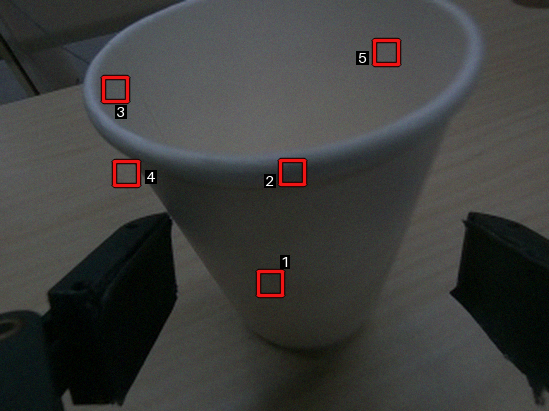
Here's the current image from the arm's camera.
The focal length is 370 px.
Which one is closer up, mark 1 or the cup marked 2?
The cup marked 2.
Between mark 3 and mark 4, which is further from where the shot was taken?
Mark 4.
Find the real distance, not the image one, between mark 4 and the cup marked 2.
19.9 cm.
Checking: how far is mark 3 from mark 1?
6.4 cm.
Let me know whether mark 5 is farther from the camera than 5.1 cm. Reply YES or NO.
YES.
